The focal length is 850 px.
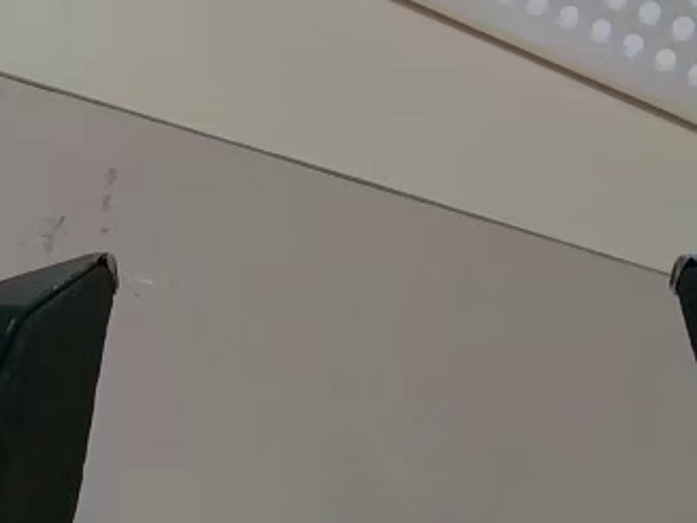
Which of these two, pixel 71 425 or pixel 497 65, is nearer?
pixel 71 425

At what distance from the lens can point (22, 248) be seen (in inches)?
8.87

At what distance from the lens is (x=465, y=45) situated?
0.375 metres

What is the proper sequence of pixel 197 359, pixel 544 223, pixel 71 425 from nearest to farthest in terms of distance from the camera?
pixel 71 425, pixel 197 359, pixel 544 223

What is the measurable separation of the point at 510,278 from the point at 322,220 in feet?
0.198

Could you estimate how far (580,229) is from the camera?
0.290 metres

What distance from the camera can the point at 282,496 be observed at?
0.186 meters

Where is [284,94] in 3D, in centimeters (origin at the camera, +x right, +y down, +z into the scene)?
(-2.4, -6.2, 31.3)

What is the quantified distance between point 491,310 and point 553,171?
8.7 centimetres

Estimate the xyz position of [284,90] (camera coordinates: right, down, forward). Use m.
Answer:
(-0.024, -0.064, 0.314)

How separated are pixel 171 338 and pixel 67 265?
122mm

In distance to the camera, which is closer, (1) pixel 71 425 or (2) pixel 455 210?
(1) pixel 71 425

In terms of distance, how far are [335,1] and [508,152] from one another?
0.394ft

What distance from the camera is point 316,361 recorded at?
21.8 centimetres

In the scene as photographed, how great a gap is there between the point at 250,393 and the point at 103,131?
115mm

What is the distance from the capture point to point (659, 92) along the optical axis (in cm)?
36.2

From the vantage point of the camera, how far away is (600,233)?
291 millimetres

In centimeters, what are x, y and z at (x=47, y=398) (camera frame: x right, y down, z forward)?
(-2.8, 1.3, 7.8)

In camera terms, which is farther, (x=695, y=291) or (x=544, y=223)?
(x=544, y=223)

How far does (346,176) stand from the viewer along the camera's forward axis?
28.4 cm

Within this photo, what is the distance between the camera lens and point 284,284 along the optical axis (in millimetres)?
237

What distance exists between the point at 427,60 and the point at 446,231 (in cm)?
11.3

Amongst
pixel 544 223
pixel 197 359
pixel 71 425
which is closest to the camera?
pixel 71 425
